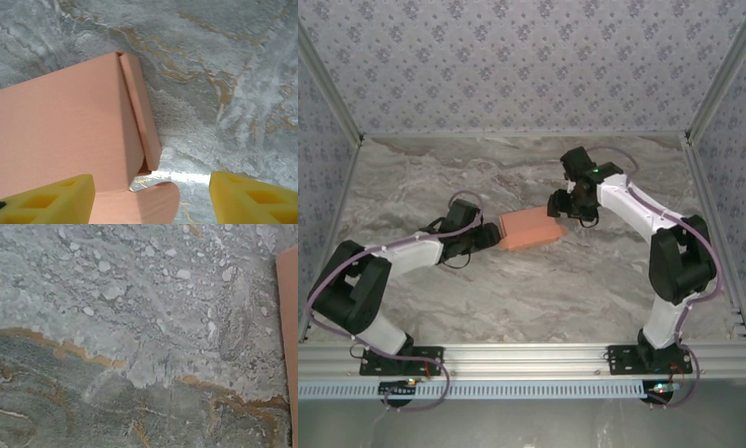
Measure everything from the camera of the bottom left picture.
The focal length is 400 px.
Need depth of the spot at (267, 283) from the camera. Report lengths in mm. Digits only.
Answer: 133
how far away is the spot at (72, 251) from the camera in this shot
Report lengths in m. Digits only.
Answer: 0.112
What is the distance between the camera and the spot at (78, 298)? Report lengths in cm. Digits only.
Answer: 11.3
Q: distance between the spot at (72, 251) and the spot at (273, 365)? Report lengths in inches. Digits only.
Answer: 2.9
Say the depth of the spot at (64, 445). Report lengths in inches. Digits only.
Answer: 4.4
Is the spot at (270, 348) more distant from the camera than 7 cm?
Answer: Yes.
